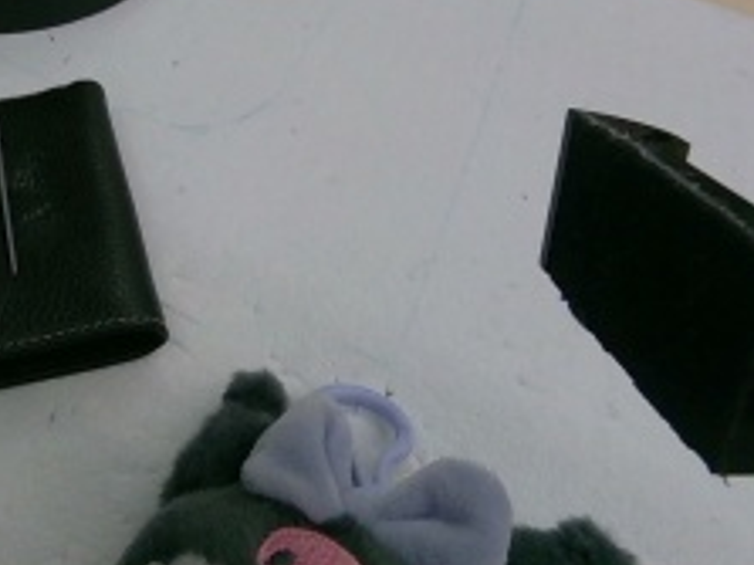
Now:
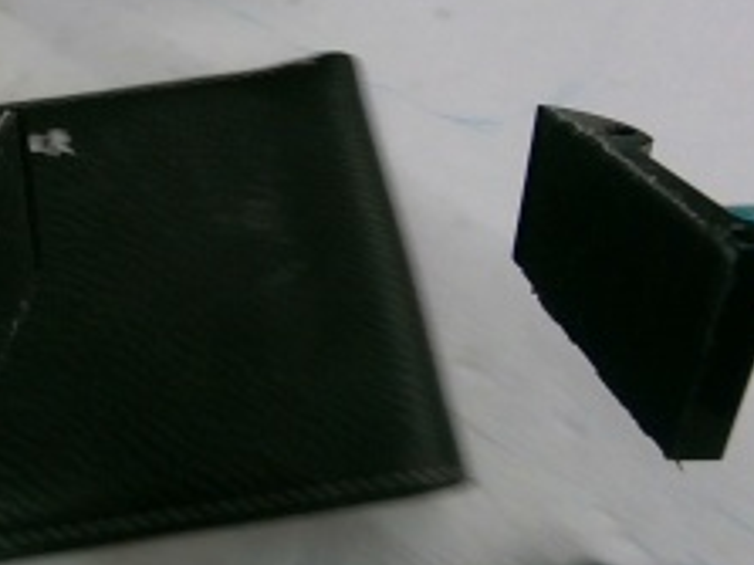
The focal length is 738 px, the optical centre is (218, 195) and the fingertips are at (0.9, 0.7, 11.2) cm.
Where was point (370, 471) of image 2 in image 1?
[93, 319]
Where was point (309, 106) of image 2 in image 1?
[63, 112]
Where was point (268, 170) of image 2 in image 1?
[29, 150]
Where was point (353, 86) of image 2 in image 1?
[99, 101]
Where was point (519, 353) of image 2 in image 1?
[216, 267]
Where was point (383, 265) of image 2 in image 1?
[109, 202]
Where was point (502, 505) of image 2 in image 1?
[200, 361]
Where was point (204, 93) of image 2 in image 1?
out of view
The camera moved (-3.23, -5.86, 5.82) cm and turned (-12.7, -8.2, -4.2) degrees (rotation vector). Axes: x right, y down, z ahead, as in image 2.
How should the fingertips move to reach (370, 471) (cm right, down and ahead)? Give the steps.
In image 1: (93, 319)
Lens distortion: small
With the camera's turn undone = (93, 319) rotated by (12.7, 8.2, 4.2) degrees = (198, 148)
Parallax in y = 148 - 471 = -323 px
Pixels from centre = 148 - 195 = -47 px
Depth = (focal length * move down - pixels from centre * move ahead) / parallax = (738 * (-5.86) - (-47) * 5.82) / (-323) = (-4324.68 - (-273.54)) / (-323) = -4051.14 / (-323) = 12.5 cm
Right of the camera = (x - centre x) * depth / focal length = (370 - 218) * 12.5 / 738 = 2.6 cm
Down from the camera = (y - centre y) * depth / focal length = (471 - 195) * 12.5 / 738 = 4.7 cm
From the fingertips = (right, down, depth) - fingertips = (2.6, 4.7, 12.5) - (0.9, 0.7, 11.2) = (1.7, 4.0, 1.3) cm
Would the fingertips close on that exact spot? no
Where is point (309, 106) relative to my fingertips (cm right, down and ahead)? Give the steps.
In image 1: (63, 112)
Lens distortion: small
With the camera's turn undone = (63, 112) rotated by (12.7, 8.2, 4.2) degrees = (179, -65)
Parallax in y = -65 - 106 = -171 px
Pixels from centre = -65 - 195 = -260 px
Depth = (focal length * move down - pixels from centre * move ahead) / parallax = (738 * (-5.86) - (-260) * 5.82) / (-171) = (-4324.68 - (-1513.2)) / (-171) = -2811.48 / (-171) = 16.4 cm
Right of the camera = (x - centre x) * depth / focal length = (309 - 218) * 16.4 / 738 = 2.0 cm
Down from the camera = (y - centre y) * depth / focal length = (106 - 195) * 16.4 / 738 = -2.0 cm
From the fingertips = (right, down, depth) - fingertips = (2.0, -2.0, 16.4) - (0.9, 0.7, 11.2) = (1.1, -2.7, 5.2) cm
Would the fingertips close on that exact spot? no
